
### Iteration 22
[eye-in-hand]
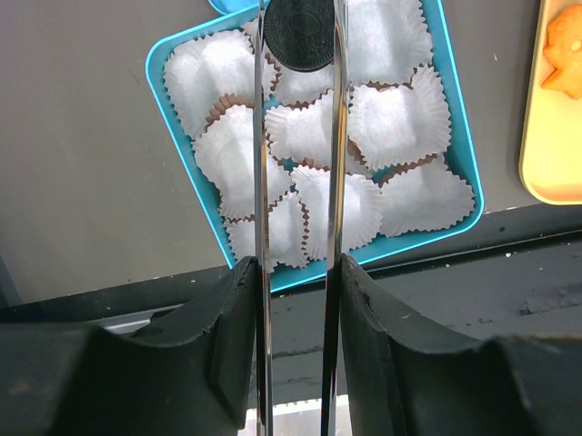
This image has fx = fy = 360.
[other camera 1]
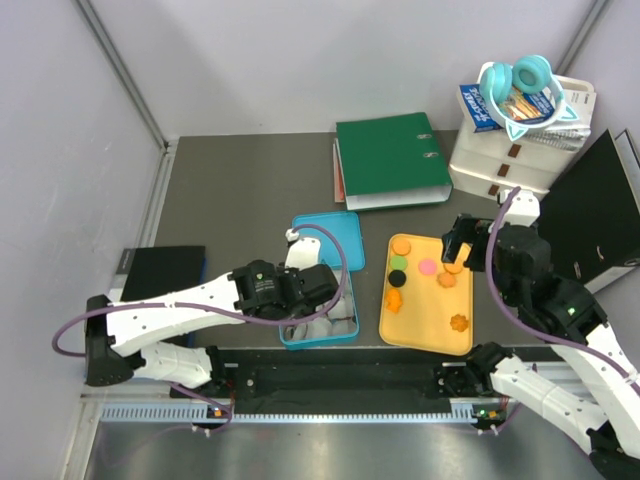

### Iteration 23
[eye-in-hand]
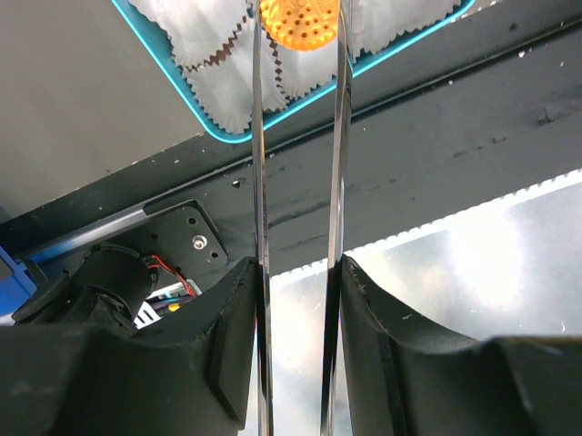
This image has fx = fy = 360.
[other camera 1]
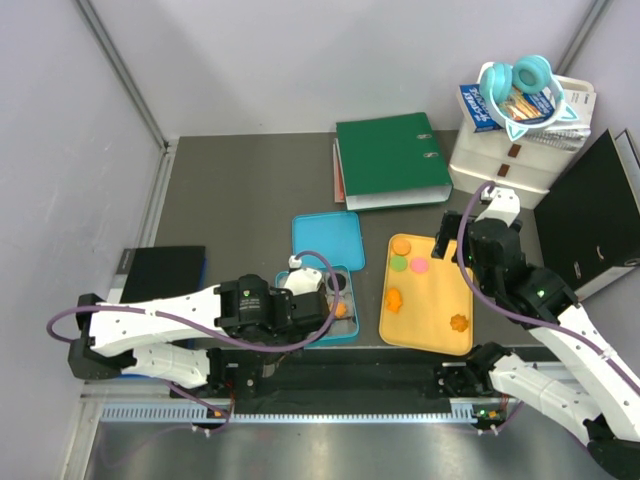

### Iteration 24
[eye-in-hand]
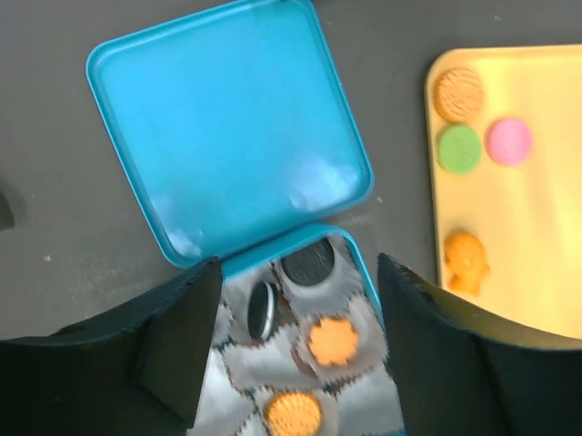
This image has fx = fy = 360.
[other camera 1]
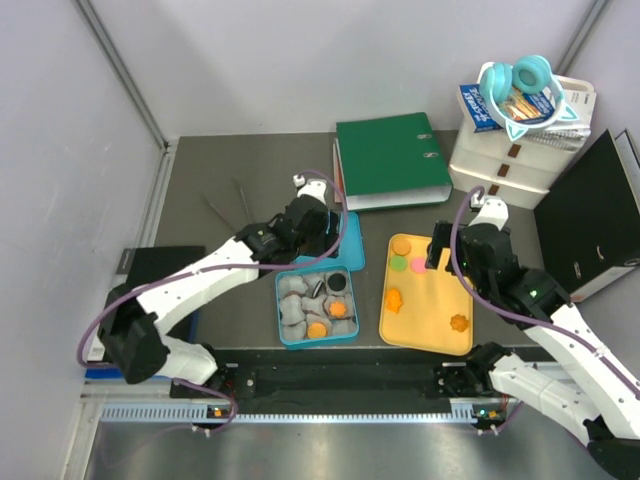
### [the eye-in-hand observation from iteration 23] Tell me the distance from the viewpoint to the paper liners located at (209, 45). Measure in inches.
about 9.1in

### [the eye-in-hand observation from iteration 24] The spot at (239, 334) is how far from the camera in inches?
about 11.1in

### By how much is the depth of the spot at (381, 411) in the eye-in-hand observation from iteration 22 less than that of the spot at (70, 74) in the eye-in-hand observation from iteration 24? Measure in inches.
8.0in

